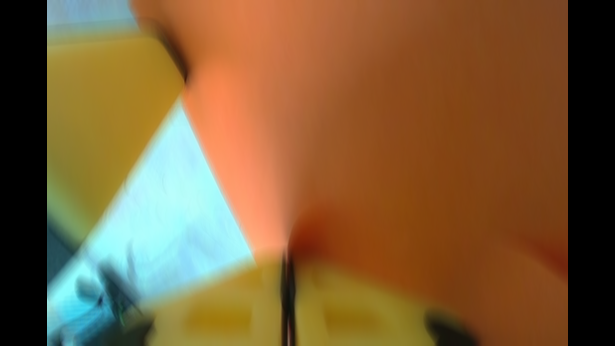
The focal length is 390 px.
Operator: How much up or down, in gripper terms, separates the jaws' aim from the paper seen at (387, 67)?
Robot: 5.8 cm up
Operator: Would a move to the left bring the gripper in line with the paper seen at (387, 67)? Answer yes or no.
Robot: no
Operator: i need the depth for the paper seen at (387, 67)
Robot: 4.8 cm
